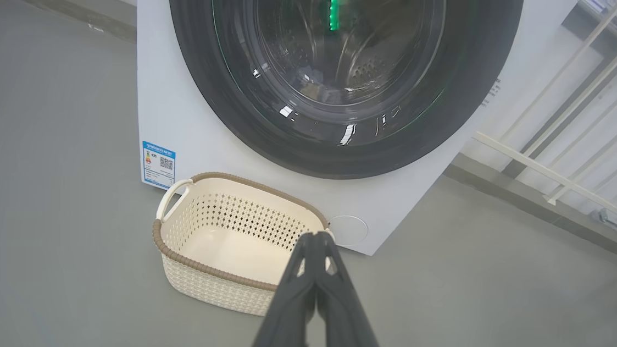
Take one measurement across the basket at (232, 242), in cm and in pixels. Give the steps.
Actual size ≈ 23.4 cm
Edge pixels: (209, 303), (256, 183)
Size in pixels = sqrt((256 - 209)^2 + (303 - 183)^2) = 129 px
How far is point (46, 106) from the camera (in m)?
0.640
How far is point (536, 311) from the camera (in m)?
0.820
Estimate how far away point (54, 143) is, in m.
0.581
